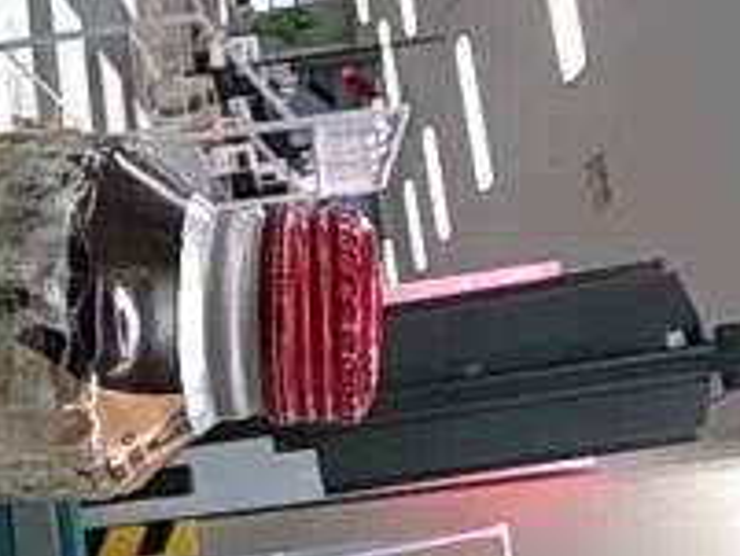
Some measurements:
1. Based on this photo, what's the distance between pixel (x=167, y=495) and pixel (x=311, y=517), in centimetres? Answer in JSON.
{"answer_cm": 58.7}
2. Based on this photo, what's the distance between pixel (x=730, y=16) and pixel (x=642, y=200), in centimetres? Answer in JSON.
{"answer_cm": 89.7}
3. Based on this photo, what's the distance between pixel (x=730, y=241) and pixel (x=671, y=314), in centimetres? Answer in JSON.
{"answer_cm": 184.2}
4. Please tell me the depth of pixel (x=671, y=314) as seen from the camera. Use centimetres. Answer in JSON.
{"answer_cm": 150.8}
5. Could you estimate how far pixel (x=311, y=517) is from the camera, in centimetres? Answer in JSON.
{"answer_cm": 216.1}
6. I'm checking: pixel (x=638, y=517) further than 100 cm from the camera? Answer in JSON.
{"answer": true}
